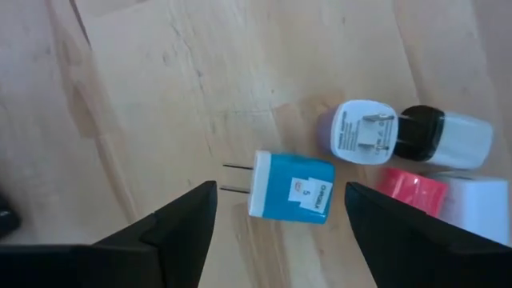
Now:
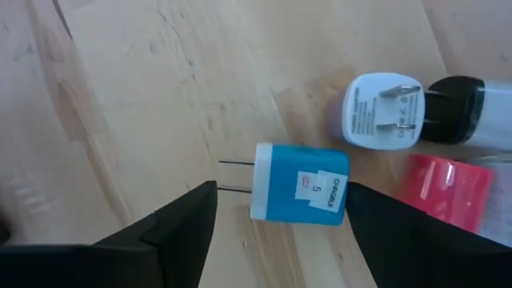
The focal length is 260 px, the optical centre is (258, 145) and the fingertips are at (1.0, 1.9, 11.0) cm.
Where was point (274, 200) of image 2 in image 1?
[269, 200]
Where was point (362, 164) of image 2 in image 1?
[344, 173]
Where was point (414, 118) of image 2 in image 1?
[388, 140]
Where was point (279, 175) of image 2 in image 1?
[276, 180]
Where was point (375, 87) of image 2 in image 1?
[359, 112]
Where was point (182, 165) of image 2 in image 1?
[187, 165]
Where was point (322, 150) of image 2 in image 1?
[312, 160]
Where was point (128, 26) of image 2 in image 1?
[143, 36]
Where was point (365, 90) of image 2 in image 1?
[351, 113]
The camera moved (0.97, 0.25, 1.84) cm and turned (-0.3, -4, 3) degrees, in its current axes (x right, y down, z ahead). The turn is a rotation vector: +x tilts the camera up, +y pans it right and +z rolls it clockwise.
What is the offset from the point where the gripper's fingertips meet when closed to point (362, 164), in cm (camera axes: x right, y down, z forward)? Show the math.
In image 1: (344, 173)
Lens distortion: small
Corrected for the turn = (344, 173) rotated by (0.3, 4, -3) degrees = (366, 167)
Parallax in x = 366 - 362 = 4 px, too small to triangulate
Depth ≈ 13.7 cm
Right of the camera = (x - centre x) · depth / focal length = (362 - 258) · 13.7 / 260 = 5.5 cm
Down from the camera = (y - centre y) · depth / focal length = (164 - 145) · 13.7 / 260 = 1.0 cm
From the fingertips = (right, down, depth) - fingertips = (5.5, 1.0, 13.7) - (1.0, 1.9, 11.0) = (4.5, -0.9, 2.7) cm
Would the fingertips close on that exact spot? no
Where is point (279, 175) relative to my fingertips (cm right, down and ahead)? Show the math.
In image 1: (276, 180)
Lens distortion: small
Corrected for the turn = (276, 180) rotated by (0.3, 4, -3) degrees = (296, 177)
Parallax in x = 296 - 279 = 17 px
Pixels from centre = 296 - 258 = 38 px
Depth = (focal length · move right - pixels from centre · move ahead) / parallax = (260 · 0.97 - 38 · 1.84) / 17 = (252.2 - 69.92) / 17 = 182.28 / 17 = 10.7 cm
Right of the camera = (x - centre x) · depth / focal length = (279 - 258) · 10.7 / 260 = 0.9 cm
Down from the camera = (y - centre y) · depth / focal length = (175 - 145) · 10.7 / 260 = 1.2 cm
From the fingertips = (right, down, depth) - fingertips = (0.9, 1.2, 10.7) - (1.0, 1.9, 11.0) = (-0.1, -0.7, -0.3) cm
Would the fingertips close on that exact spot? yes
